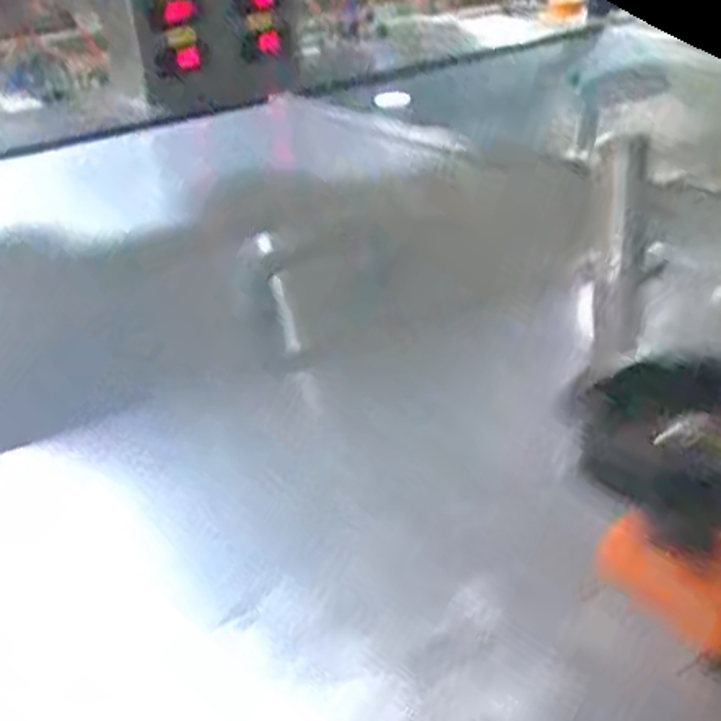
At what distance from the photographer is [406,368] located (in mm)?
845

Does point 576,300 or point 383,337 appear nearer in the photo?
point 576,300

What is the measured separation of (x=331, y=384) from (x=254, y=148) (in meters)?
0.670

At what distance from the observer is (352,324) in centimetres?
82.4

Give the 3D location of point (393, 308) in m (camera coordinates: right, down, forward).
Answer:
(0.028, -0.045, 0.828)

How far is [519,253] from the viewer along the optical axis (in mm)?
866

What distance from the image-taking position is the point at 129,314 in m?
0.930

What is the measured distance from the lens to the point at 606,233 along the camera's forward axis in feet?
2.368

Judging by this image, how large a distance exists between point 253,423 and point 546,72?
968 mm

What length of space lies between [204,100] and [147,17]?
0.131 metres

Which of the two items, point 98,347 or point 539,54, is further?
point 539,54

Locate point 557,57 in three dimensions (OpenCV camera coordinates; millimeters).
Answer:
(312, -480, 1541)

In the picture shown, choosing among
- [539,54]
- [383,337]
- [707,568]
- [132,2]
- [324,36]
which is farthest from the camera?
[324,36]

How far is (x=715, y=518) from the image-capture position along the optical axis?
0.380 meters

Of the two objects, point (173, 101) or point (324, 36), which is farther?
point (324, 36)

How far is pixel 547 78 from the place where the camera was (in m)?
1.530

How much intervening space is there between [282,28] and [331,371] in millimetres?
765

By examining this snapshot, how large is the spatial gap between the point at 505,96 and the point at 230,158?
1.441ft

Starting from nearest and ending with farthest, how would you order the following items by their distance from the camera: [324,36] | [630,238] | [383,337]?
[630,238]
[383,337]
[324,36]

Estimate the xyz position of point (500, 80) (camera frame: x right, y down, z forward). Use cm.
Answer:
(21.5, -43.1, 149.6)

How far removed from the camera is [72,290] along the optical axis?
2.930 ft

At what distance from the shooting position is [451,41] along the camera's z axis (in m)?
2.750

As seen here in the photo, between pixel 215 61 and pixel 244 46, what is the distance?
5.1cm
